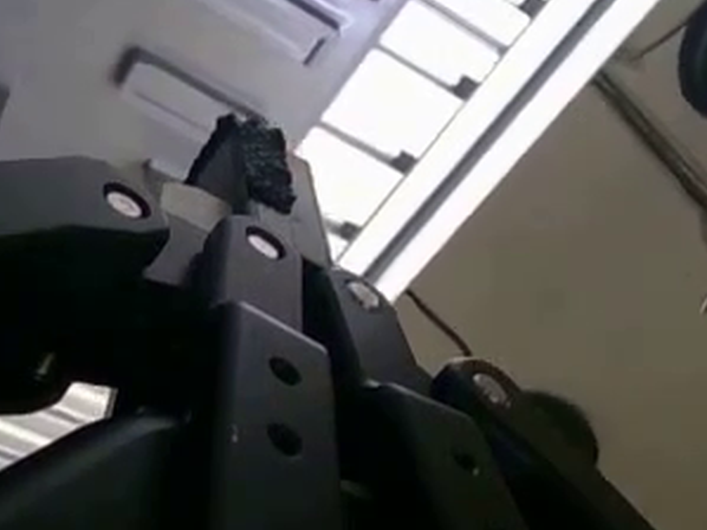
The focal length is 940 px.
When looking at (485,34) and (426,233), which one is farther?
(426,233)

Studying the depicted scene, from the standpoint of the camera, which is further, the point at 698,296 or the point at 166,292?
the point at 698,296

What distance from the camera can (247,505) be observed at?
73mm

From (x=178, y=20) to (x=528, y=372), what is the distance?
1.336m

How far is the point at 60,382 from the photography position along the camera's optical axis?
103 millimetres

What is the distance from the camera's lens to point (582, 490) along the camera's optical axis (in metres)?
0.107

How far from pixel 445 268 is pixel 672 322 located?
0.406 m

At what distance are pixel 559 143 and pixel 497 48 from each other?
99.7 cm

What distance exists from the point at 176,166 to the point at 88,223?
0.886ft

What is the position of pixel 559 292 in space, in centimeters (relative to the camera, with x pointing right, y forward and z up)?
(31.0, 149.5, -4.0)

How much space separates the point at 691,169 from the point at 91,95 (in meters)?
0.412

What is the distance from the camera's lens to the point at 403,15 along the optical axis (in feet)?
1.145

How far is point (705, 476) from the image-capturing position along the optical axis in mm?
1828

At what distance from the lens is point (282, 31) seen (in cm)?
33.1

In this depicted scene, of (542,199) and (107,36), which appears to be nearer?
(107,36)

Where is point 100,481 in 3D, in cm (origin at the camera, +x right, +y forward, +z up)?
(-2.1, 7.6, -1.8)

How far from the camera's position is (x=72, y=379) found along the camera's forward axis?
105 millimetres

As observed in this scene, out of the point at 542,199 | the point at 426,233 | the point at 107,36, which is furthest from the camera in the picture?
the point at 542,199

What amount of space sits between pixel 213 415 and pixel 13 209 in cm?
3.2

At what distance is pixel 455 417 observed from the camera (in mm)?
103

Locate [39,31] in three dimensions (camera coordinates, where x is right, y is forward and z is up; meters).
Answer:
(-0.113, 0.322, 0.084)

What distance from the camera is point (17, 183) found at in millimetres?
98

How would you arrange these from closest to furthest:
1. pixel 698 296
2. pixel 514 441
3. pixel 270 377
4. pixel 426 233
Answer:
pixel 270 377
pixel 514 441
pixel 426 233
pixel 698 296
